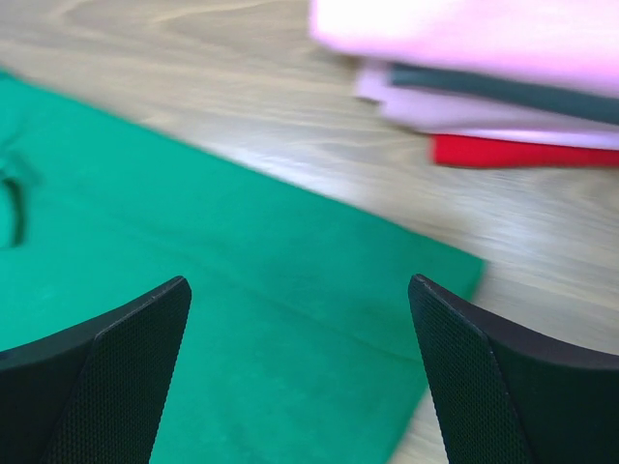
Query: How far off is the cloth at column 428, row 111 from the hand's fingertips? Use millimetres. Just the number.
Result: 123
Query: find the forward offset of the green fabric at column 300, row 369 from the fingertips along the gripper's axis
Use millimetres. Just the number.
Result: 13
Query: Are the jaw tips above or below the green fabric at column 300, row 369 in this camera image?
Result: above
